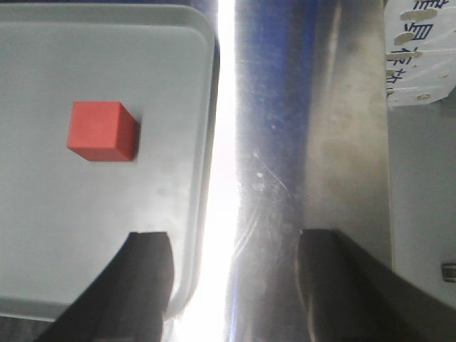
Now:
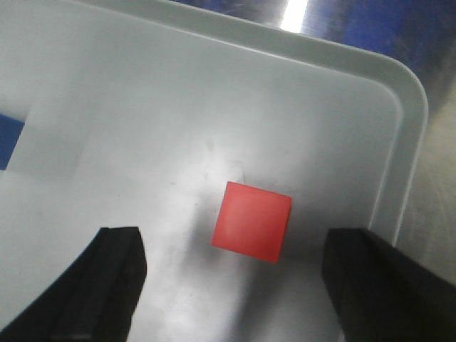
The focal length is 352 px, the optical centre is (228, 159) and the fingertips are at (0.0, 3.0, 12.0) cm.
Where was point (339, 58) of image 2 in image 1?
[155, 16]
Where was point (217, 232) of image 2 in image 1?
[69, 136]
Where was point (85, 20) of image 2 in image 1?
out of view
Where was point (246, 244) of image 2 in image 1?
[92, 139]
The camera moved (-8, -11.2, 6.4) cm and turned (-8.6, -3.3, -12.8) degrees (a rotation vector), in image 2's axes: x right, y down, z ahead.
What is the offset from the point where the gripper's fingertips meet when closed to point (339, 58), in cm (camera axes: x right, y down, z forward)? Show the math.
Same point in image 1: (155, 16)
Lens distortion: small
Corrected for the turn = (155, 16) rotated by (8.6, 3.3, 12.8) degrees = (213, -60)
Disparity in x = 213 - 339 = -126 px
Pixels from centre = 213 - 228 = -15 px
Depth = (focal length × move right - pixels from centre × move ahead) / disparity = (352 × (-8) - (-15) × 6.4) / (-126) = (-2816 - (-96)) / (-126) = -2720 / (-126) = 21.6 cm
Right of the camera = (x - centre x) × depth / focal length = (339 - 228) × 21.6 / 352 = 6.8 cm
Down from the camera = (y - centre y) × depth / focal length = (58 - 159) × 21.6 / 352 = -6.2 cm
From the fingertips = (right, down, depth) - fingertips = (6.8, -6.2, 21.6) - (0.0, 3.0, 12.0) = (6.8, -9.2, 9.6) cm
Would the fingertips close on that exact spot? no
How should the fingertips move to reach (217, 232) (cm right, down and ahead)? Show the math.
Same point in image 1: (69, 136)
Lens distortion: small
Corrected for the turn = (69, 136) rotated by (8.6, 3.3, 12.8) degrees = (103, 51)
Disparity in y = 51 - 232 = -181 px
Pixels from centre = 51 - 159 = -108 px
Depth = (focal length × move down - pixels from centre × move ahead) / disparity = (352 × (-11.2) - (-108) × 6.4) / (-181) = (-3942.4 - (-691.2)) / (-181) = -3251.2 / (-181) = 18.0 cm
Right of the camera = (x - centre x) × depth / focal length = (217 - 228) × 18.0 / 352 = -0.6 cm
Down from the camera = (y - centre y) × depth / focal length = (232 - 159) × 18.0 / 352 = 3.7 cm
From the fingertips = (right, down, depth) - fingertips = (-0.6, 3.7, 18.0) - (0.0, 3.0, 12.0) = (-0.6, 0.7, 6.0) cm
Would the fingertips close on that exact spot? no
